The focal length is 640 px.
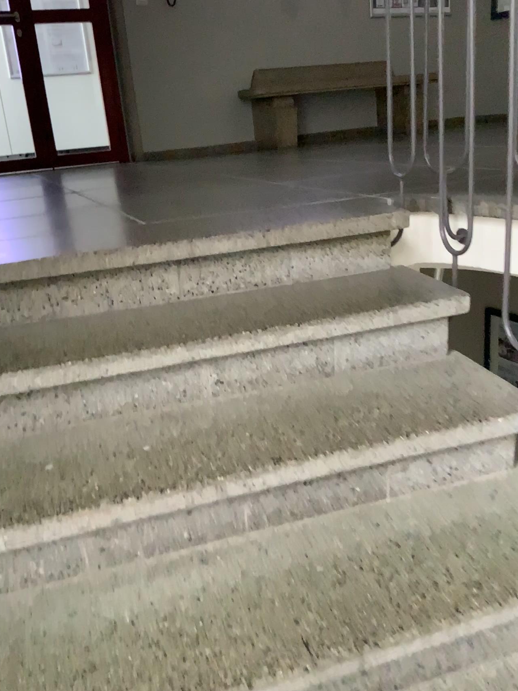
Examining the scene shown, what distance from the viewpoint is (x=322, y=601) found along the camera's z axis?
1115 millimetres

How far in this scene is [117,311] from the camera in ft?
5.40

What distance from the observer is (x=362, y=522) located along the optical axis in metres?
1.30

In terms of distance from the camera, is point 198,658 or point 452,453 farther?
point 452,453

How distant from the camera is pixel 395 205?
2.06 m

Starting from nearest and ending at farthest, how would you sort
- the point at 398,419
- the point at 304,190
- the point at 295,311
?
the point at 398,419
the point at 295,311
the point at 304,190

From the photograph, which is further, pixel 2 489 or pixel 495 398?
pixel 495 398

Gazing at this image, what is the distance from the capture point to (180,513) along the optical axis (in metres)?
1.22

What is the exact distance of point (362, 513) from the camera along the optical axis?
132 centimetres

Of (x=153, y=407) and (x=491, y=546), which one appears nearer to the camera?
(x=491, y=546)

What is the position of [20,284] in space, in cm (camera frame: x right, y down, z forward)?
(-59, -15, 160)

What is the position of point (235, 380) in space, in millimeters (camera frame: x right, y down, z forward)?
(-55, 81, 1491)

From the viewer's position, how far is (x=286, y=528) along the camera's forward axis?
1.29m

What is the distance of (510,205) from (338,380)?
22.2 inches

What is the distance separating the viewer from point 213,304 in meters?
1.65

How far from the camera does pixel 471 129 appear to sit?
168 cm

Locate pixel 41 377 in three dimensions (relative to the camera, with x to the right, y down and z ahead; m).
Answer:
(-0.45, 0.07, 1.35)

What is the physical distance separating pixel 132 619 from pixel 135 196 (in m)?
1.90

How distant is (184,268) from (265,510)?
704 mm

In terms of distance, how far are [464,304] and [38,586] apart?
114cm

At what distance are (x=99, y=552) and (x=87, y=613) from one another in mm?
112

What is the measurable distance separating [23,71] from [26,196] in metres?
2.08

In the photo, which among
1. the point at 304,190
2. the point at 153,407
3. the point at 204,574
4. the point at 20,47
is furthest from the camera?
the point at 20,47
